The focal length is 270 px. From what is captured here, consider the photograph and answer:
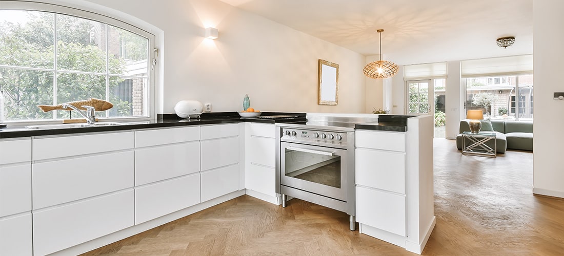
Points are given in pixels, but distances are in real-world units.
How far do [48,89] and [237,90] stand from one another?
1.94 meters

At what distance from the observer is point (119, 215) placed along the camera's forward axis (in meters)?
1.94

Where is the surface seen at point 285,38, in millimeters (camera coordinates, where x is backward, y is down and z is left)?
(-4473, -1494, -64)

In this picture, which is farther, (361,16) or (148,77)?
(361,16)

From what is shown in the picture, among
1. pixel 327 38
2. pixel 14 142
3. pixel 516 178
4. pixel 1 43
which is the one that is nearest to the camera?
pixel 14 142

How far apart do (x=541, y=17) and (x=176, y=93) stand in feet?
13.4

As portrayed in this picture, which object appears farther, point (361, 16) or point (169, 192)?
point (361, 16)

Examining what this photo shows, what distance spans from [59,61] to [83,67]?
166mm

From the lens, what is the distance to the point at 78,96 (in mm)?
2301

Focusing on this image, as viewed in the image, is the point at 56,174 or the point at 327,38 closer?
the point at 56,174

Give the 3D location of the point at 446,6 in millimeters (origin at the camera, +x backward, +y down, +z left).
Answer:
(-3668, -1651, -2244)

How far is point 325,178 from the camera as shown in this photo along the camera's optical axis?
231cm

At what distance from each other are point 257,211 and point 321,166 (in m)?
0.78

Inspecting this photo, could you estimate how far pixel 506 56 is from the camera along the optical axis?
7.21 metres

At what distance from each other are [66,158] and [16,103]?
81 centimetres

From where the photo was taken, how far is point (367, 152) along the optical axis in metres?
1.99

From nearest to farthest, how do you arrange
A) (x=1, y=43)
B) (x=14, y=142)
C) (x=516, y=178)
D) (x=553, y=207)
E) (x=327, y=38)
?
(x=14, y=142) < (x=1, y=43) < (x=553, y=207) < (x=516, y=178) < (x=327, y=38)

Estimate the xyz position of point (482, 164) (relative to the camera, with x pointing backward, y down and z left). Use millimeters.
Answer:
(-4660, 625, -3472)

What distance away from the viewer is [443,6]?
3.65 m

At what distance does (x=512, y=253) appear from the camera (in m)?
1.78

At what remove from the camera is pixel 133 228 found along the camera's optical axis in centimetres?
208

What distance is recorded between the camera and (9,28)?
198cm

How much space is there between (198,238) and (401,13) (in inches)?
154
